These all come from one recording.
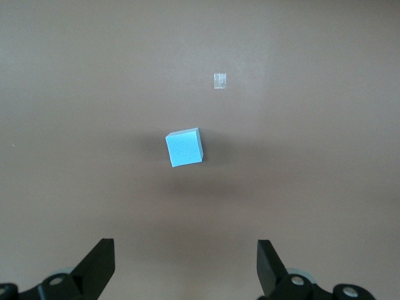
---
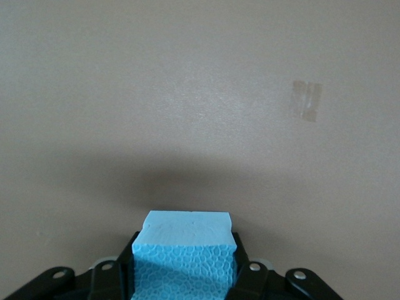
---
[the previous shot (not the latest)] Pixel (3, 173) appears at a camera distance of 0.550 m.
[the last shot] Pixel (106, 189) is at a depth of 0.173 m.
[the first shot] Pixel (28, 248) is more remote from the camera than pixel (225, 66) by 0.119 m.
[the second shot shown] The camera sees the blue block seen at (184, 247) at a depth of 0.129 m.
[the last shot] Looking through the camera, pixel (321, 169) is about 0.176 m away.
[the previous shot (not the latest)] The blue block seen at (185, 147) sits 0.457 m from the camera.
